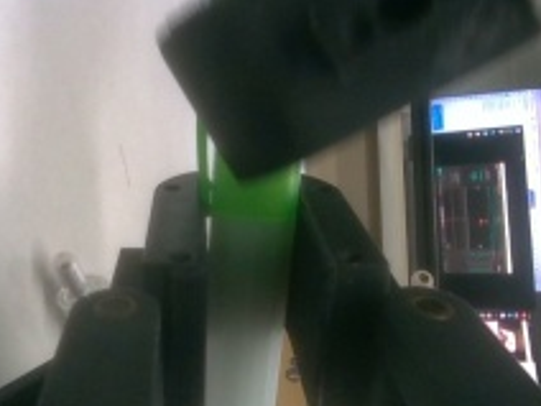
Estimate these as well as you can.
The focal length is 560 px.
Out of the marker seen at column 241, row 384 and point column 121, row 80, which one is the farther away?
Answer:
Point column 121, row 80 is more distant.
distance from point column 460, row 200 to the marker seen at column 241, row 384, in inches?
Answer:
About 72.5 in, straight-line.
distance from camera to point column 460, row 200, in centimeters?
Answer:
Around 183.2 cm.
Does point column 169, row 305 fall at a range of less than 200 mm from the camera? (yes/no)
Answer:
Yes.
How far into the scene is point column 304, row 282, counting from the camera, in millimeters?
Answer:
Approximately 82 mm.
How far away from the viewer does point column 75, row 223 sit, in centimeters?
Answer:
Point column 75, row 223 sits about 14.7 cm away.
